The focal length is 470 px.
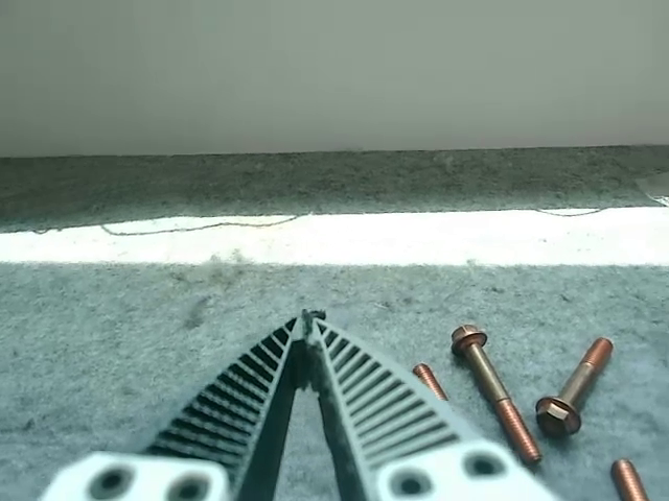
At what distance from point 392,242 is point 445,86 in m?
0.177

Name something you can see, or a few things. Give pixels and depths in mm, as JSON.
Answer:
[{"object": "wall", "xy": [335, 73], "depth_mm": 424}, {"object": "bolts", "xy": [497, 392], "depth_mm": 237}]

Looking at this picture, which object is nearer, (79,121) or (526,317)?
(526,317)

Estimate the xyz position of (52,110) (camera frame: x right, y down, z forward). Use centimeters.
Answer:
(-26.1, -13.0, 43.8)

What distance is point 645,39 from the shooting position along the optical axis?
1.354 feet

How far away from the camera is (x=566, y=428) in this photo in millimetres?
219

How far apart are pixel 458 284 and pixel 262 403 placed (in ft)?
0.786

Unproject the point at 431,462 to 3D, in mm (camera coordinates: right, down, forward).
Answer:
(15, 32, 72)

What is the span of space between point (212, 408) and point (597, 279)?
11.92 inches

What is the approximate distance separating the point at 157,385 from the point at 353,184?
0.240 m

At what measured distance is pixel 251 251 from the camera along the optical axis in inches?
13.54

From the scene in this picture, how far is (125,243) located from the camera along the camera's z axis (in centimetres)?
35.1

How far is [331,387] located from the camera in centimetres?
9.8

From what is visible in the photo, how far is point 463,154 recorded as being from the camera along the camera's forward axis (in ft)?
1.510

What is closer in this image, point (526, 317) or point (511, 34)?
point (526, 317)

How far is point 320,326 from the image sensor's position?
118mm

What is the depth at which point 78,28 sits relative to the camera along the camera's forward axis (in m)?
0.396

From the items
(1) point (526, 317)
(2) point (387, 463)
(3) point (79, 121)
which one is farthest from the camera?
(3) point (79, 121)
